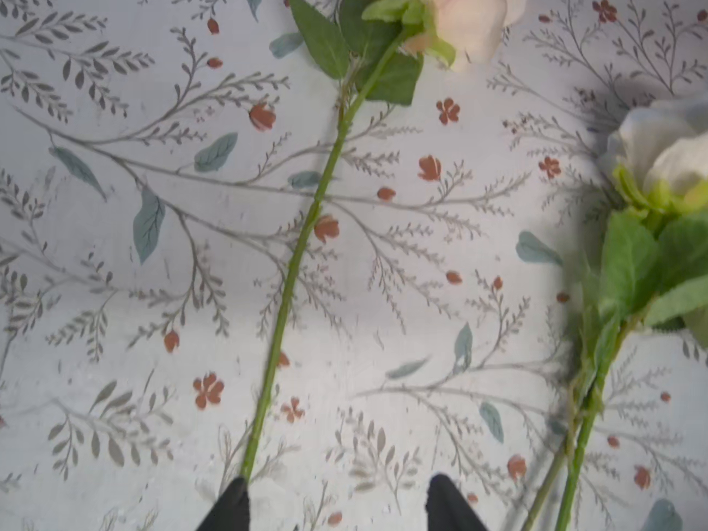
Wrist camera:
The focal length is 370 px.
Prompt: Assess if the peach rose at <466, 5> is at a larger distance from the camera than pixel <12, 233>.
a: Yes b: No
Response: a

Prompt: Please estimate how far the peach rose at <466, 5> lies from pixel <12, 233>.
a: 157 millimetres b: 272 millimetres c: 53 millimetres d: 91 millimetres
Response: b

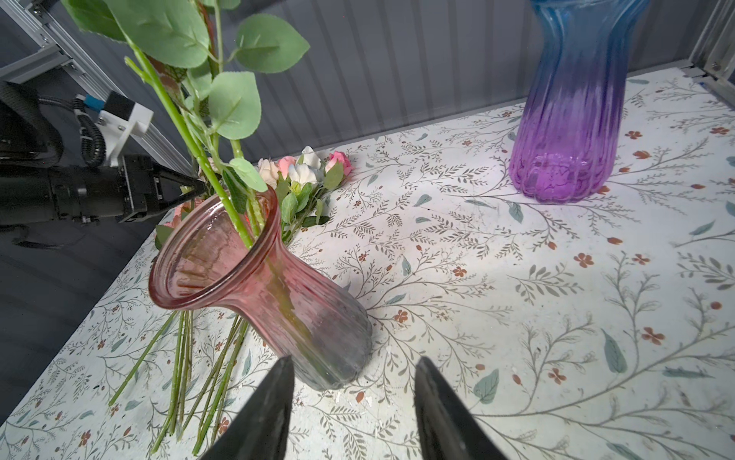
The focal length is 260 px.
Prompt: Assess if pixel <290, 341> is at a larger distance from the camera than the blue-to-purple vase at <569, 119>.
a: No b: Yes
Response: a

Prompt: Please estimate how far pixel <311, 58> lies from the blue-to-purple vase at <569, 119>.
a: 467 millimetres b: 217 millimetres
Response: a

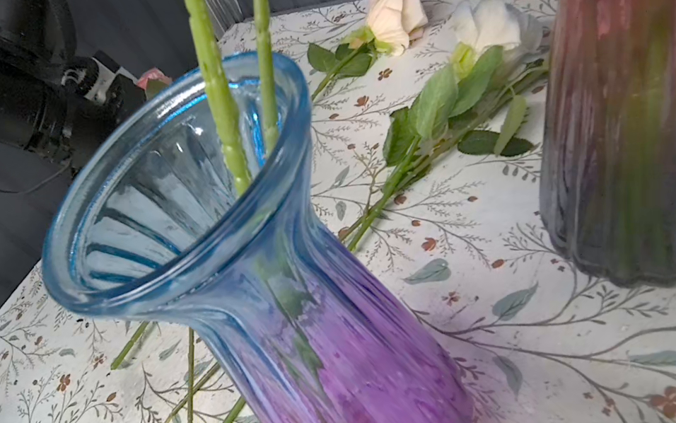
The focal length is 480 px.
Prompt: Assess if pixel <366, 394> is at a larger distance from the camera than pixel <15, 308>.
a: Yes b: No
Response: b

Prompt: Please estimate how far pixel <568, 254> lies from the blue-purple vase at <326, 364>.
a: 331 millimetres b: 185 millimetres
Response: b

